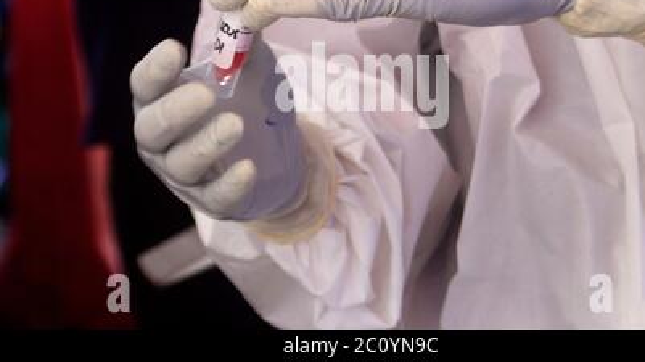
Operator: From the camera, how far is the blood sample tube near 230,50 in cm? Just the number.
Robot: 77.8
